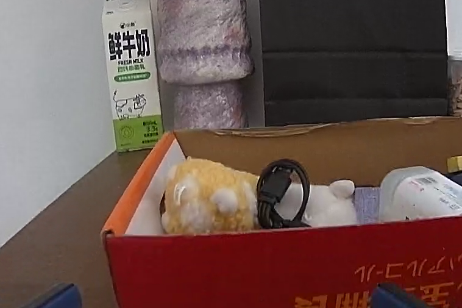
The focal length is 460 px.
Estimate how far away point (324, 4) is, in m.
0.57
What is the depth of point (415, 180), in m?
0.26
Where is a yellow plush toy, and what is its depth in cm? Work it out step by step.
Pixel: (208, 196)
Opposite edges: (164, 196), (255, 196)
Size in the image = 255 − 164 = 91 px
Real size ≈ 5.5 cm
Distance from the camera = focal length × real size ÷ size in the image = 460 × 5.5 ÷ 91 = 27.8 cm
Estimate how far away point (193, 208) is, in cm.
26.0
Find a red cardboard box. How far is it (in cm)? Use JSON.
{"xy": [289, 284], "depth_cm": 21.3}
